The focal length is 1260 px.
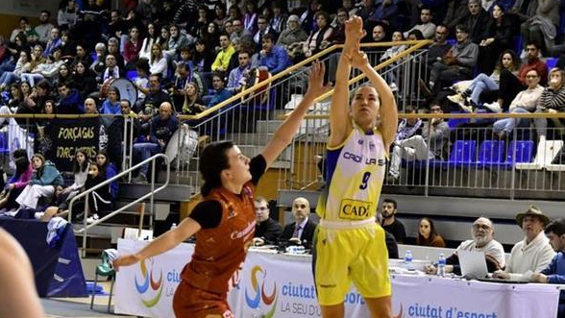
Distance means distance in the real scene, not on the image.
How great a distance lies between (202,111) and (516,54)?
198 inches

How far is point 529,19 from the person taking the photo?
17999mm

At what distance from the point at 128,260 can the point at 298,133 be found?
41.6 ft

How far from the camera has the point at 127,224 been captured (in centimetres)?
1899

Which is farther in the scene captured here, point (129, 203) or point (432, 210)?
point (129, 203)

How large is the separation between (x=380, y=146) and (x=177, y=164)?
1161 cm

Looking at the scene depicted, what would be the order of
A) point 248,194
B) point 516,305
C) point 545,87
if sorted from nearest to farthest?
1. point 248,194
2. point 516,305
3. point 545,87

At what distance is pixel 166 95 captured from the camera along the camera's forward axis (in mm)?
20701

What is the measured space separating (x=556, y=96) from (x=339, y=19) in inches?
244

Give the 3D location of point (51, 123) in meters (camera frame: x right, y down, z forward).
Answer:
(-3.72, -0.57, 20.33)

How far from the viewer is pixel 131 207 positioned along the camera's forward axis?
19.1 meters

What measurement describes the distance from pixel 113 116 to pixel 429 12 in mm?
5138

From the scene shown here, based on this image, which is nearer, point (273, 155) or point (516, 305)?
point (273, 155)

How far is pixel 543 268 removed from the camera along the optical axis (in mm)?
11156

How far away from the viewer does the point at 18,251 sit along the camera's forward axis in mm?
2314

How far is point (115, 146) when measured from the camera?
1931 centimetres

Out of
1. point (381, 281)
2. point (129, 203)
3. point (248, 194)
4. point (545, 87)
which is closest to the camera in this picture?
point (248, 194)

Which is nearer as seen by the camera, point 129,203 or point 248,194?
point 248,194

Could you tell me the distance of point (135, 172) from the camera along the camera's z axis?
1955 centimetres

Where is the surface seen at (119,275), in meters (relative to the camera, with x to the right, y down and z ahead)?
(-1.83, 1.31, 14.22)

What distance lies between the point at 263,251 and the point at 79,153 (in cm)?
773

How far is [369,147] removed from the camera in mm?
7402

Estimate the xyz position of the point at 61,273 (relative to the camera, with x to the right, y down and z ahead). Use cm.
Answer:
(-275, 143, 1580)
